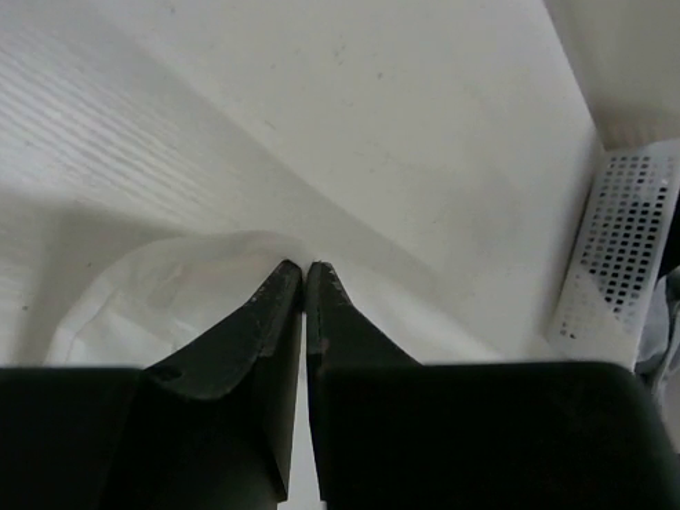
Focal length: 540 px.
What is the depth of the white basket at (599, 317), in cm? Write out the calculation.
Real size ≈ 10.1 cm
Edge pixels: (578, 234), (660, 255)
Size in pixels = √((660 - 578)² + (255 - 234)²) = 85 px
Distance = focal length · real size / size in pixels = 540 · 10.1 / 85 = 64.2 cm
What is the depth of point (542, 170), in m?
0.58
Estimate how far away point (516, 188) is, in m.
0.54
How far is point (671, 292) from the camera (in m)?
0.68
